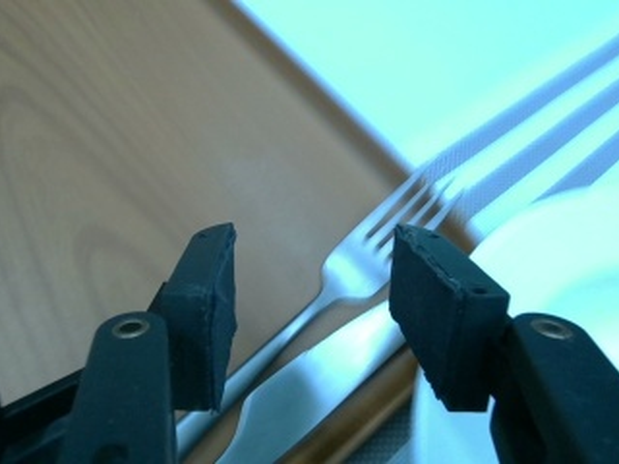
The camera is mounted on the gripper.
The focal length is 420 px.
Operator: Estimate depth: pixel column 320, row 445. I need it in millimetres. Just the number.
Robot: 130
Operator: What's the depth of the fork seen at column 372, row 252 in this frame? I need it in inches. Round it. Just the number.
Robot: 7
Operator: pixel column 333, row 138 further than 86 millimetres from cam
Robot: Yep
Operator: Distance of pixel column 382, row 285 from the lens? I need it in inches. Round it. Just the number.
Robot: 6
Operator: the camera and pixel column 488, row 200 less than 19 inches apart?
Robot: Yep
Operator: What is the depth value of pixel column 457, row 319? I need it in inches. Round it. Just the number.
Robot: 3
